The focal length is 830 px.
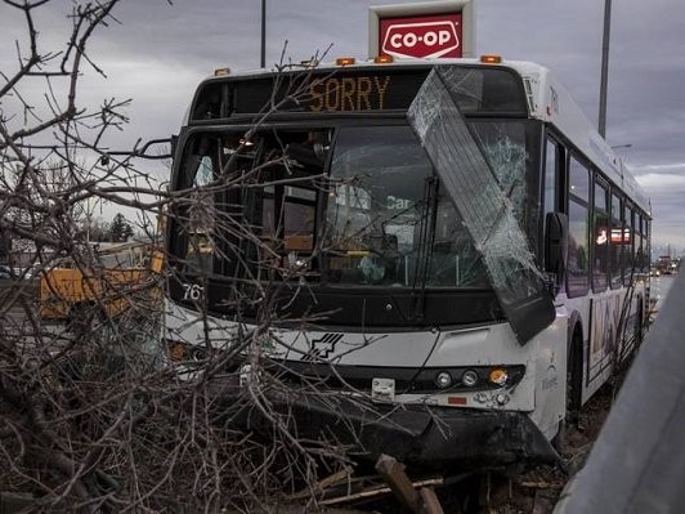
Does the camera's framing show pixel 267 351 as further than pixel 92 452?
Yes

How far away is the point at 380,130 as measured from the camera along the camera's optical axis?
18.6 feet

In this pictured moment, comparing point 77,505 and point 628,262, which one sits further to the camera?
point 628,262

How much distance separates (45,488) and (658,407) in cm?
237

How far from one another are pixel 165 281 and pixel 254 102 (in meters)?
2.88

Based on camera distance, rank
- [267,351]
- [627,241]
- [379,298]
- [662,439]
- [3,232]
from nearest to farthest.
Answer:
1. [662,439]
2. [3,232]
3. [267,351]
4. [379,298]
5. [627,241]

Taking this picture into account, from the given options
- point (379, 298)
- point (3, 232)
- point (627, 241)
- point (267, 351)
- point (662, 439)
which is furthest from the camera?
point (627, 241)

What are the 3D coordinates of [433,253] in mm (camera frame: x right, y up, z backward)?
(598, 25, -5474)

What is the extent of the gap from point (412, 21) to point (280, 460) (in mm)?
5854

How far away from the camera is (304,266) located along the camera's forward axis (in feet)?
11.5

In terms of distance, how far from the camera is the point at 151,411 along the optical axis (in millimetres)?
3217

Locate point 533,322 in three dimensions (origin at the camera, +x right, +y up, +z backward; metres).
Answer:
(1.25, -0.43, -5.45)

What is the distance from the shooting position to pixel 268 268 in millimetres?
3408

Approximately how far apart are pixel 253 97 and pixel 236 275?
6.73 ft

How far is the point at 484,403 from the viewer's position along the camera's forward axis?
17.5ft

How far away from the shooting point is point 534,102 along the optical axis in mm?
5577

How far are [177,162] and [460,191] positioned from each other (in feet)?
6.99

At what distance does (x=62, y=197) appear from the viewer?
2797mm

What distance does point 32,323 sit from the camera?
307 centimetres

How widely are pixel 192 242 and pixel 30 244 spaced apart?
23.0 inches

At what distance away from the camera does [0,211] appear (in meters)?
2.68

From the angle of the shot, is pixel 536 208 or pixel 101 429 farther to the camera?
pixel 536 208

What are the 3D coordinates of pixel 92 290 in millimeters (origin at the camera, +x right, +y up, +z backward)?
(-920, -123, -3040)
